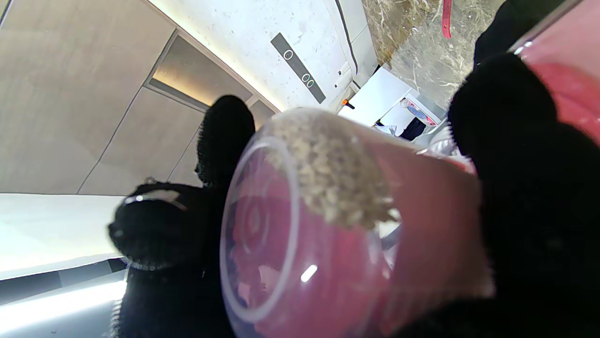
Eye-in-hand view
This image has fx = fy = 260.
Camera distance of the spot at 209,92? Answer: 32.5 inches.
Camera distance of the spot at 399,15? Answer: 28.4 inches.
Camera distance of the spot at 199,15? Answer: 25.5 inches.
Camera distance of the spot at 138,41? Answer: 23.7 inches.
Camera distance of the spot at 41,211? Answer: 28.2 inches.
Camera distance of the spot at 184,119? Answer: 33.3 inches.
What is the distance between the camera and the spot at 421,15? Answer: 24.5 inches.
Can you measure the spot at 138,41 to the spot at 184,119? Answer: 11.0 inches.
